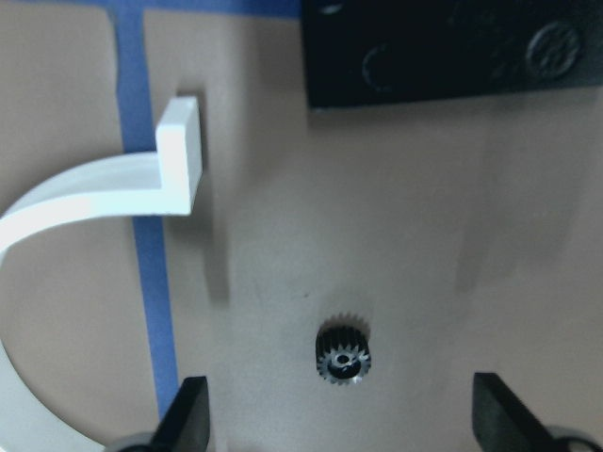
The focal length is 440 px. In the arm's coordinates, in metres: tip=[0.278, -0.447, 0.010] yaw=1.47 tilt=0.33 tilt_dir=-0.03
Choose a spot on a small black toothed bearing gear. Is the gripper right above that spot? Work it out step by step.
Small black toothed bearing gear: at (342, 347)
Where the gripper would land: (335, 363)
Gap right in the image ≈ 0.003 m
Gap up in the image ≈ 0.006 m
Image right, in the arm's axes = (cos(yaw), sin(yaw)) = (cos(1.47), sin(1.47)) = (0.101, 0.995)
Image up, in the arm's axes = (-sin(yaw), cos(yaw)) = (-0.995, 0.101)
Move = gap right × image right + gap up × image up = 0.003 × (0.101, 0.995) + 0.006 × (-0.995, 0.101) = (-0.006, 0.004) m
Goal = tip + move = (0.278, -0.447) + (-0.006, 0.004) = (0.272, -0.443) m
Distance to move = √((-0.006)² + 0.004²) = 0.007 m
Lined up (within 0.02 m)? 0.007 < 0.02, so yes
